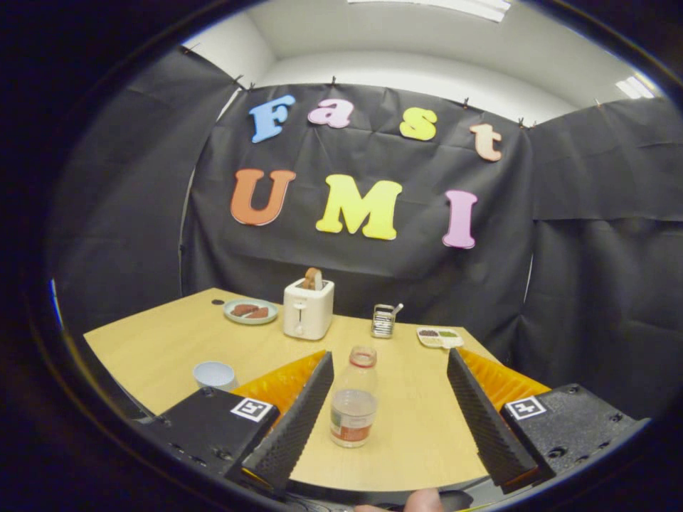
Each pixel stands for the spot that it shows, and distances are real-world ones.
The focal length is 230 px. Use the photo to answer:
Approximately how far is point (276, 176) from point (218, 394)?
1176mm

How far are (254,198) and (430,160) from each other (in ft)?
2.91

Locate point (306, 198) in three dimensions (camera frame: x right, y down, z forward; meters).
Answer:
(-0.168, -0.305, 1.051)

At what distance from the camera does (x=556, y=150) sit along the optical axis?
0.67 metres

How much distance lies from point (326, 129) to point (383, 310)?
1051mm

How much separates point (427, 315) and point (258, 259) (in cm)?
81.2

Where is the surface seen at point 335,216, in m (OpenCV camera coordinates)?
(-0.031, -0.198, 1.017)

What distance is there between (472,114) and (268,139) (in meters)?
1.18

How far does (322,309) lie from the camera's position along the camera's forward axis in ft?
2.11

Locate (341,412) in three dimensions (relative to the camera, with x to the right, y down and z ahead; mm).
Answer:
(-12, 211, 218)

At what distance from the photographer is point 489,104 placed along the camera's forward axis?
3.187ft

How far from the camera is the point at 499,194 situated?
88.8 cm

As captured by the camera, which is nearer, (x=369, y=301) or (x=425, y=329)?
(x=425, y=329)

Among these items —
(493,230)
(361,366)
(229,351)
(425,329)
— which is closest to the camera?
(361,366)

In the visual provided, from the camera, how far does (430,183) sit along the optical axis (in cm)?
96.5

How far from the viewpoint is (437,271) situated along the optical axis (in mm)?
927

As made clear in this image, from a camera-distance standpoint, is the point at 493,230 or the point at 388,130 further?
the point at 388,130

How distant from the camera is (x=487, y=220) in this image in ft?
2.97

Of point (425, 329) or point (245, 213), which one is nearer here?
point (425, 329)

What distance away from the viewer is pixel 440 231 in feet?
3.03

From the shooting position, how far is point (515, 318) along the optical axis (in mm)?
848

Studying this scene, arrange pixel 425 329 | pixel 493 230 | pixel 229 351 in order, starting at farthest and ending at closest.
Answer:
pixel 493 230
pixel 425 329
pixel 229 351

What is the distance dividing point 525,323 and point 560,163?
94.0 cm
